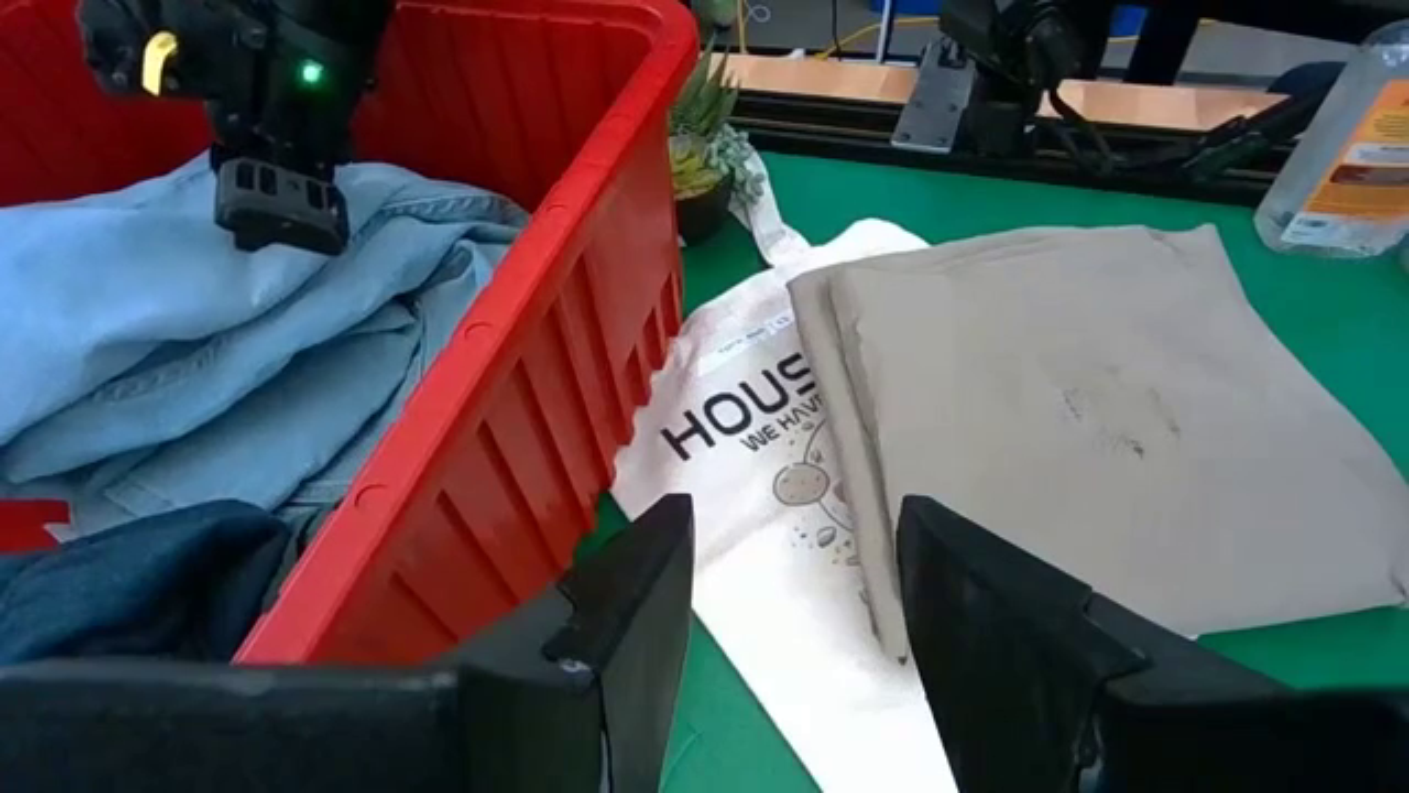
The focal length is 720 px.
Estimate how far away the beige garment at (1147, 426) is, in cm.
40.0
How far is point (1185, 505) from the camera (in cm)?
35.5
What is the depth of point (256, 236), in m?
0.325
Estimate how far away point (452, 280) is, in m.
0.426
